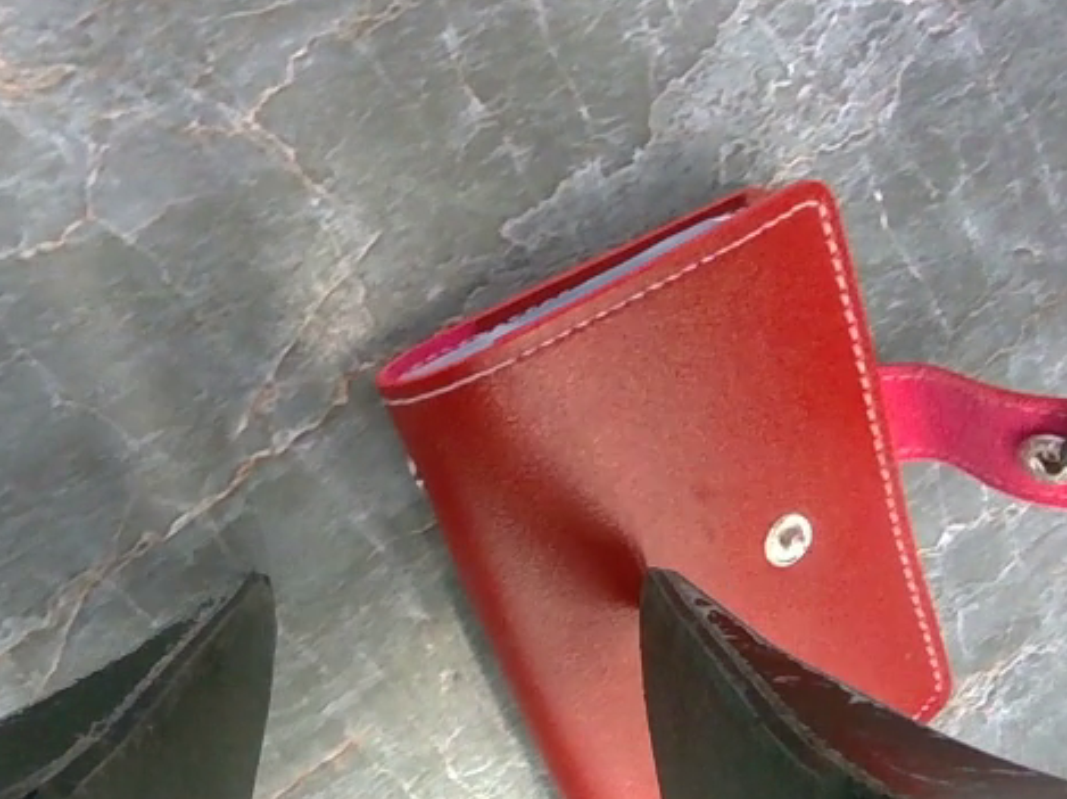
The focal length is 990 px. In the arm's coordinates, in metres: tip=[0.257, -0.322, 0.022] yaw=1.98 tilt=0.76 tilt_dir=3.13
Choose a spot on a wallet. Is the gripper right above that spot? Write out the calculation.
Wallet: at (644, 424)
Going straight down, the gripper lands at: (421, 572)
Gap right in the image ~ 0.028 m
Gap up in the image ~ 0.026 m
Image right, in the arm's axes = (cos(yaw), sin(yaw)) = (cos(1.98), sin(1.98)) = (-0.398, 0.917)
Image up, in the arm's axes = (-sin(yaw), cos(yaw)) = (-0.917, -0.398)
Move = gap right * image right + gap up * image up = 0.028 * (-0.398, 0.917) + 0.026 * (-0.917, -0.398) = (-0.035, 0.015) m
Target = tip + move = (0.257, -0.322) + (-0.035, 0.015) = (0.222, -0.307) m
Length of the move = sqrt((-0.035)**2 + 0.015**2) = 0.038 m
Lined up (within 0.02 m)? 0.038 >= 0.02, so no
